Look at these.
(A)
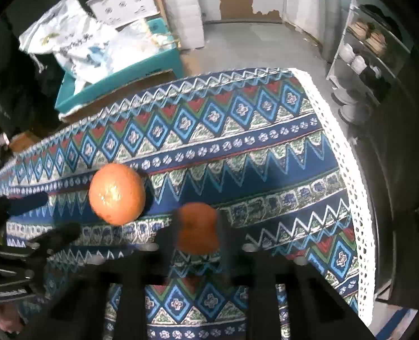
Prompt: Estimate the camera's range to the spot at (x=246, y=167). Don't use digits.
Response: Nineteen centimetres

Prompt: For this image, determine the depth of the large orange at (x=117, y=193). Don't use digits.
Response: Fourteen centimetres

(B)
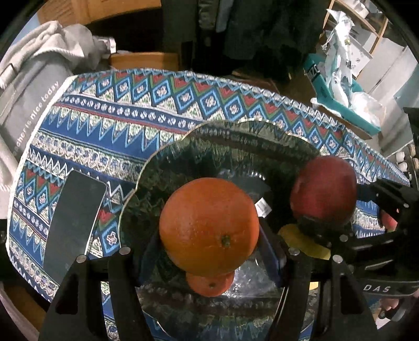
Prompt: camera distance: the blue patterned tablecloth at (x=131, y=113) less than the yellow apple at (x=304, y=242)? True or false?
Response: False

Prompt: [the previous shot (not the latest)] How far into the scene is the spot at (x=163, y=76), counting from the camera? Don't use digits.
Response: Thirty-six centimetres

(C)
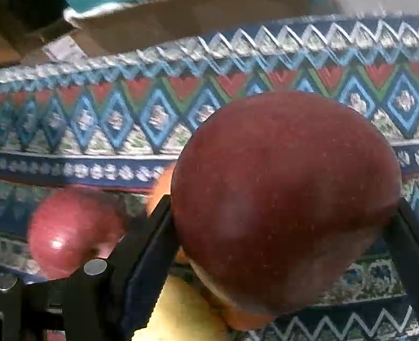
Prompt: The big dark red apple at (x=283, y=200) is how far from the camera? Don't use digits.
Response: Eight centimetres

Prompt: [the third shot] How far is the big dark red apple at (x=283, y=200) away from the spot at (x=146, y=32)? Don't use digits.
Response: Forty-three centimetres

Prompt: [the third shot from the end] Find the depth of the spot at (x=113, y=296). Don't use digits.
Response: Fourteen centimetres

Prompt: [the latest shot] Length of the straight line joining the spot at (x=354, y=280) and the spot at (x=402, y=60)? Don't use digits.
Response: Sixteen centimetres

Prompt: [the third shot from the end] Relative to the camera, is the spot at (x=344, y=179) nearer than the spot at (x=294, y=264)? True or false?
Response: False

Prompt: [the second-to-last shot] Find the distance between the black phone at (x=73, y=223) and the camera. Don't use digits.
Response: Fourteen centimetres

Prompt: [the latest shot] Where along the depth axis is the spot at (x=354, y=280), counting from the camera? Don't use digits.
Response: Nineteen centimetres

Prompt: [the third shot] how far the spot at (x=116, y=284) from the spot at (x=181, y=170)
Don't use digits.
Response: Four centimetres

